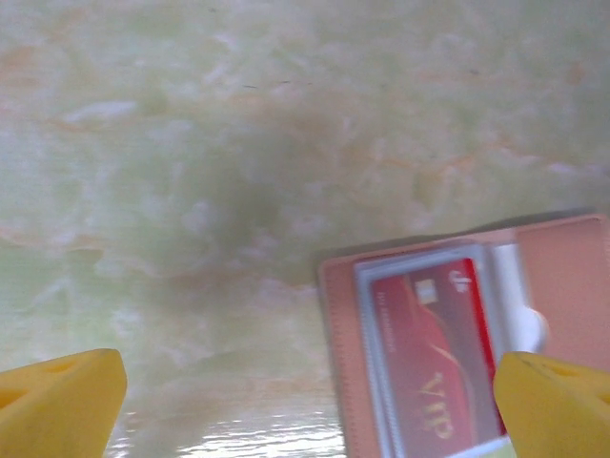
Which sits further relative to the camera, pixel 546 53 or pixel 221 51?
pixel 546 53

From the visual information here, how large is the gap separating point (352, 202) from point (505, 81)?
0.113 m

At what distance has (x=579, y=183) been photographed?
8.14 inches

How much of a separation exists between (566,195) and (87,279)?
0.802 feet

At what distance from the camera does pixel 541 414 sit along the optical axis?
0.246 feet

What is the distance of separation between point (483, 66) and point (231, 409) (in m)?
0.215

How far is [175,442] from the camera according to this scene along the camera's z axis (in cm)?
15.9

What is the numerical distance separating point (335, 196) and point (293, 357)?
7.7 centimetres

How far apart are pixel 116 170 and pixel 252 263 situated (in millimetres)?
72

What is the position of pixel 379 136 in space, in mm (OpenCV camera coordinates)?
(37, -46, 187)

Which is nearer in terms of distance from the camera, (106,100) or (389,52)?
(106,100)

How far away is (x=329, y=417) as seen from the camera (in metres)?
0.171

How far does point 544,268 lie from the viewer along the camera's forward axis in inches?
7.72

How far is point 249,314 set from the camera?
0.168 m

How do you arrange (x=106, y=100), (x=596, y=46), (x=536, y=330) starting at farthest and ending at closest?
(x=596, y=46) > (x=536, y=330) > (x=106, y=100)

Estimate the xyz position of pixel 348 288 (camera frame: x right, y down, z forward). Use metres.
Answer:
(0.020, 0.028, 0.177)

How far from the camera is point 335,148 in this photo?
18.2cm

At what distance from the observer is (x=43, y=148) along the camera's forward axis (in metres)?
0.158

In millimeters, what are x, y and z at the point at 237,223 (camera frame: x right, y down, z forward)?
(-31, -2, 170)

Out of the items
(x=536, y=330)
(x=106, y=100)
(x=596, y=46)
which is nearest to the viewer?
(x=106, y=100)

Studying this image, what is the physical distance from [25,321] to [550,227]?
25.4 cm

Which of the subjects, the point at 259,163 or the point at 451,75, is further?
the point at 451,75

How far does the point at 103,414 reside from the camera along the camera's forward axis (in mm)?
86
